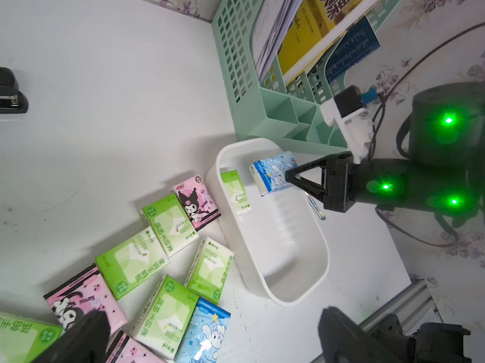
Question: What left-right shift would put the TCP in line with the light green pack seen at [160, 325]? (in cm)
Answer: 6.5 to the left

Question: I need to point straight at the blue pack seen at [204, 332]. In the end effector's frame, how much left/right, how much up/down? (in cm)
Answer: 1.3 to the left and 19.1 down

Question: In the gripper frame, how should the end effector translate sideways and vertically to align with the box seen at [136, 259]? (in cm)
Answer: 9.7 to the left and 10.6 down

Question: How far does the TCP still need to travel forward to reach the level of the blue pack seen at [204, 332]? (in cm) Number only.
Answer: 11.7

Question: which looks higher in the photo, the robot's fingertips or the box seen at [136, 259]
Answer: the box seen at [136, 259]

